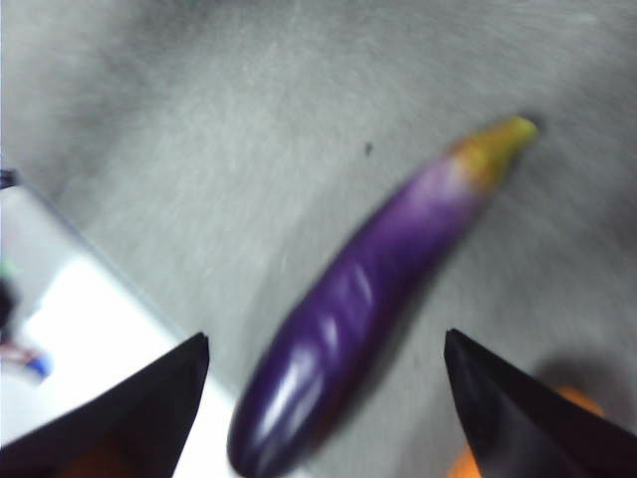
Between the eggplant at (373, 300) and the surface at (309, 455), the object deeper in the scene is the surface at (309, 455).
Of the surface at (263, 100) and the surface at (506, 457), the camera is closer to the surface at (506, 457).
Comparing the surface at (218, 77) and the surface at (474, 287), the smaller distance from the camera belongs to the surface at (474, 287).
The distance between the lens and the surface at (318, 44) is 0.222 m.
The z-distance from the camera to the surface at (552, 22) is 0.184 m.
